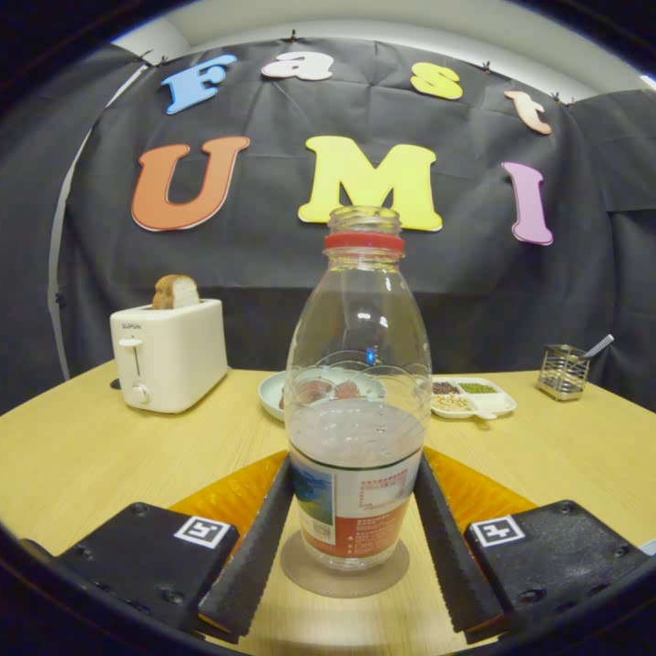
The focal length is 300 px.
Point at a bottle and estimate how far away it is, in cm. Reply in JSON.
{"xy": [357, 388], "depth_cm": 10.3}
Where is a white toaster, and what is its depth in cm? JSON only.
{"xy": [167, 340], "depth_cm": 32.5}
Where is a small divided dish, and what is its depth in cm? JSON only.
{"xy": [491, 404], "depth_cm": 41.3}
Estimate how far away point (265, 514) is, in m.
0.09
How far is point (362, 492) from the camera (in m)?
0.10
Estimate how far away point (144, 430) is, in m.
0.28
